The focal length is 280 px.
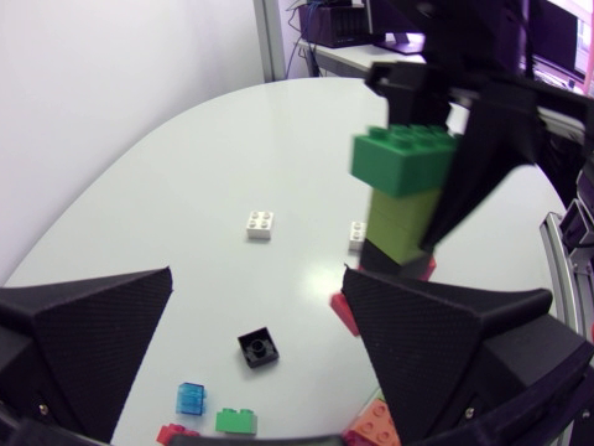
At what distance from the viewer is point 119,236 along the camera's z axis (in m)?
0.380

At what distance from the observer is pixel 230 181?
456 millimetres

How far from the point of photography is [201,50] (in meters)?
0.728

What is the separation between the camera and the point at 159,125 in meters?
0.668

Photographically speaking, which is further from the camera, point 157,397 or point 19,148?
point 19,148

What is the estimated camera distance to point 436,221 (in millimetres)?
122

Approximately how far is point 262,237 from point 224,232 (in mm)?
57

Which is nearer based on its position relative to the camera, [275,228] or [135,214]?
[275,228]

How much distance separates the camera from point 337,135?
1.769 feet

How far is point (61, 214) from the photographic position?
0.437m

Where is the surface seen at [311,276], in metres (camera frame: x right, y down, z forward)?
(0.018, 0.063, 0.329)

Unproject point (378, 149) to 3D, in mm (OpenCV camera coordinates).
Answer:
(33, -28, 106)

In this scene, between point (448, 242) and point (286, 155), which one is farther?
point (286, 155)

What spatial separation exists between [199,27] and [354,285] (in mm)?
913

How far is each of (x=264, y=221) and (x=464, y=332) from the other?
0.326 m

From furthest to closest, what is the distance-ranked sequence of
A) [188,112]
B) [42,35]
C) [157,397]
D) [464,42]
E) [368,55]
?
[368,55], [188,112], [42,35], [157,397], [464,42]

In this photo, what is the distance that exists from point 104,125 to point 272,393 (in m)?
0.622

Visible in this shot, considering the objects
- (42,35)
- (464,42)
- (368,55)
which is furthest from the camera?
(368,55)

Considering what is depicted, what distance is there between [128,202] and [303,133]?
36.7cm

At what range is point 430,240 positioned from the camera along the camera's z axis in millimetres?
126

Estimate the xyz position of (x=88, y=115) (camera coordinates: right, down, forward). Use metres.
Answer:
(-0.442, -0.227, 0.449)

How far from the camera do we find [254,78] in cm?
107.0

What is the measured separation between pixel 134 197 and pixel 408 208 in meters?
0.471
